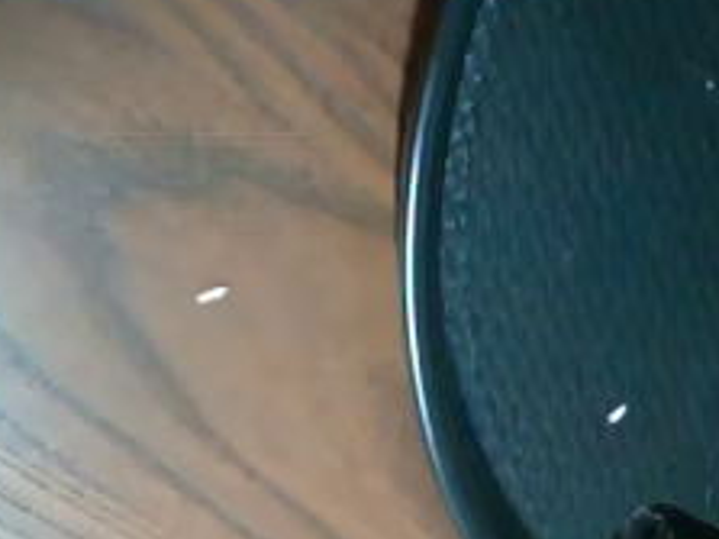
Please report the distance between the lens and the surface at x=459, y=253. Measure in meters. 0.256 meters
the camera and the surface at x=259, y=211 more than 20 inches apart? No
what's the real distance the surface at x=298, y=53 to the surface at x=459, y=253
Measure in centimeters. 6.2 centimeters
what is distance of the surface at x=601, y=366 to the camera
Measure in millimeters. 282 millimeters
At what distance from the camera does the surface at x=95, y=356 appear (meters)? 0.236 meters
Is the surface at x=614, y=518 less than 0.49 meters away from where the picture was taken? Yes
